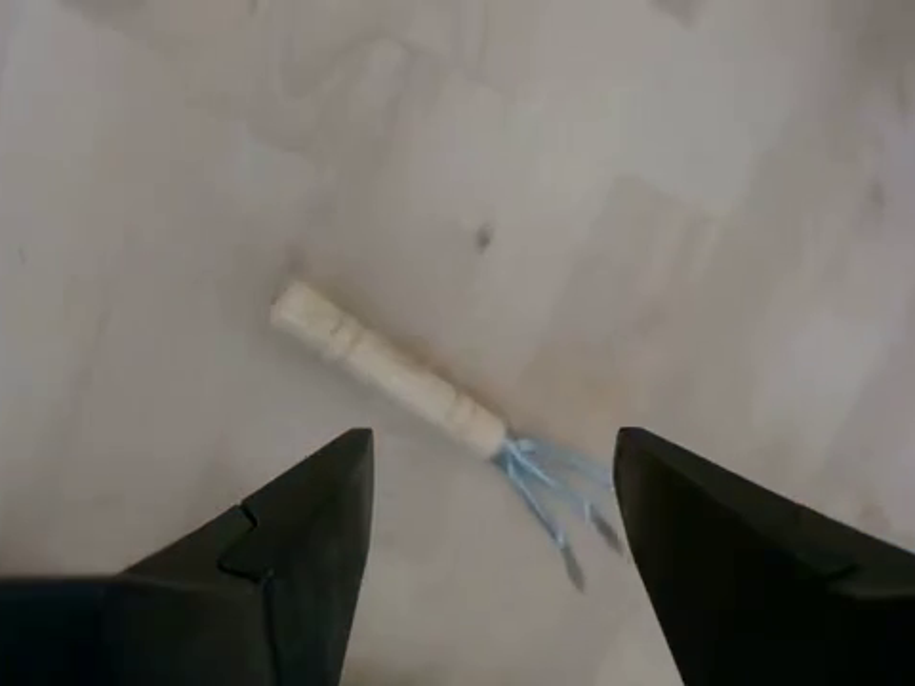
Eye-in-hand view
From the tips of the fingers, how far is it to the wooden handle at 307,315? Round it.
~12 cm
